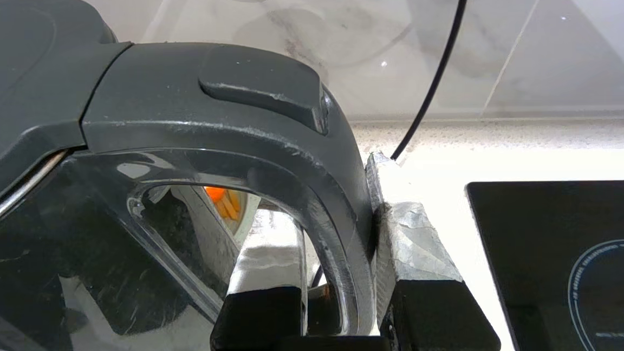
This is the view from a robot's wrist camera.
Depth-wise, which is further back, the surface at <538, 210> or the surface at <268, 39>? surface at <538, 210>
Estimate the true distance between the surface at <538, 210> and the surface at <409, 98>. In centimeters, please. 20.9
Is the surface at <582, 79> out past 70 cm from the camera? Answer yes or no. no
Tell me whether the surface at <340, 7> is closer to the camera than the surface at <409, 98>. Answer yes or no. yes
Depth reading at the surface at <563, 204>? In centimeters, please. 42.7
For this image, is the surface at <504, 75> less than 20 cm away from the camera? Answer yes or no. no
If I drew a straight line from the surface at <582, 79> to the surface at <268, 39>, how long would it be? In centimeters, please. 34.0
